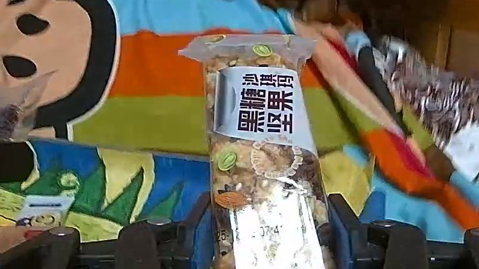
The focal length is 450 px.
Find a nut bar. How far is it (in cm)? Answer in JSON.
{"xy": [265, 163], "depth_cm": 13.2}
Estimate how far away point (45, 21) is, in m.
0.510
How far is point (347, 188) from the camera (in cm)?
32.1
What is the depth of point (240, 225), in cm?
12.0
